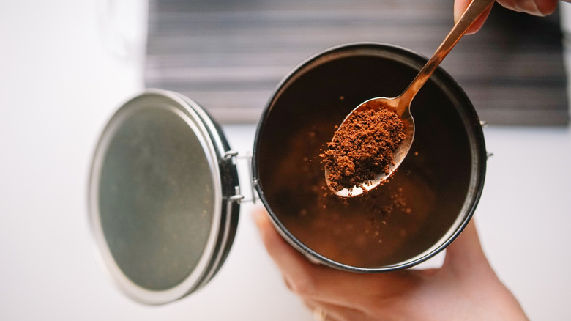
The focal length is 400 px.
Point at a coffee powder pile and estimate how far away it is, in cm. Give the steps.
Location: (362, 148)
Opposite edges: (329, 186), (394, 113)
Apparent span = sqrt((394 - 329)**2 + (186 - 113)**2) = 98 px
Physical span ~ 4.0 cm
Distance = focal length * physical span / apparent span = 400 * 4.0 / 98 = 16.3 cm
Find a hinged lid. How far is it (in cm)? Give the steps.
Location: (162, 197)
Opposite edges: (162, 91), (162, 303)
Apparent span = 303 - 91 = 212 px
Physical span ~ 10.9 cm
Distance = focal length * physical span / apparent span = 400 * 10.9 / 212 = 20.6 cm
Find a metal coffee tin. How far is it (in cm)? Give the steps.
Location: (203, 196)
Opposite edges: (91, 210), (481, 137)
Apparent span = sqrt((481 - 91)**2 + (210 - 137)**2) = 397 px
Physical span ~ 19.3 cm
Distance = focal length * physical span / apparent span = 400 * 19.3 / 397 = 19.4 cm
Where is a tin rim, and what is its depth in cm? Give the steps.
Location: (465, 115)
Opposite edges: (289, 73), (471, 216)
Apparent span = sqrt((471 - 289)**2 + (216 - 73)**2) = 231 px
Physical span ~ 10.2 cm
Distance = focal length * physical span / apparent span = 400 * 10.2 / 231 = 17.7 cm
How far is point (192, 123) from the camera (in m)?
0.191
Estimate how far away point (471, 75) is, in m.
0.275
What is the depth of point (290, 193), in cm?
19.6
